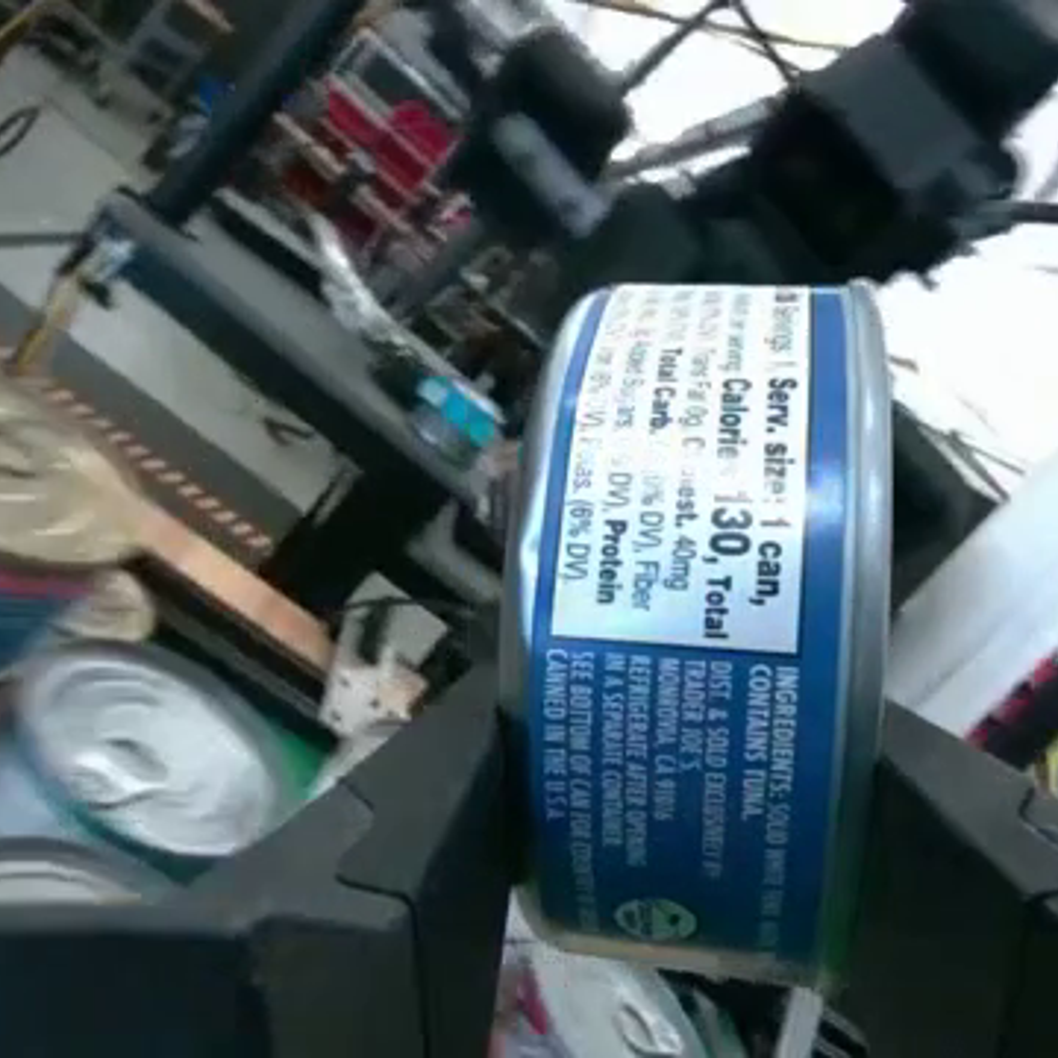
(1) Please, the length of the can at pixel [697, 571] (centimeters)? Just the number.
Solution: 6.7
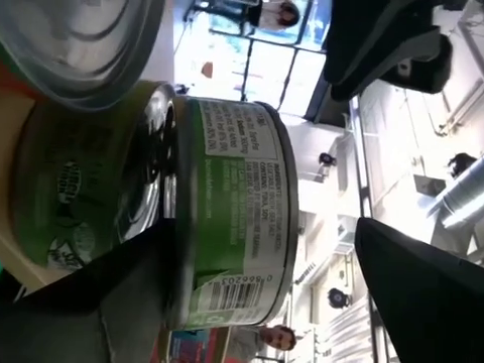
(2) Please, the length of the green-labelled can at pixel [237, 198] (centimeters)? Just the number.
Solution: 7.5
